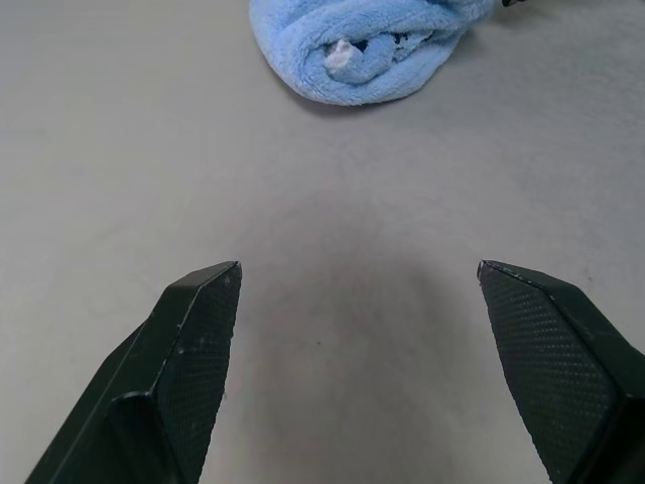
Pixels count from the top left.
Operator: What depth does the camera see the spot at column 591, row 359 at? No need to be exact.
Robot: approx. 6 centimeters
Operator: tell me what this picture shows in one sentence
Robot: a pair of dark gripper fingers is open above a plain grey surface, with a fluffy light blue cloth near the top edge.
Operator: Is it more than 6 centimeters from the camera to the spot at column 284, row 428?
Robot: yes
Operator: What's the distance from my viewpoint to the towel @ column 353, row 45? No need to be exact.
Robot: approx. 20 centimeters
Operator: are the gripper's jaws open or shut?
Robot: wide open
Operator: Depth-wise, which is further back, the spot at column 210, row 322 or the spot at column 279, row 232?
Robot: the spot at column 279, row 232
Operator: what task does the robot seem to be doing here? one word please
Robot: grasping
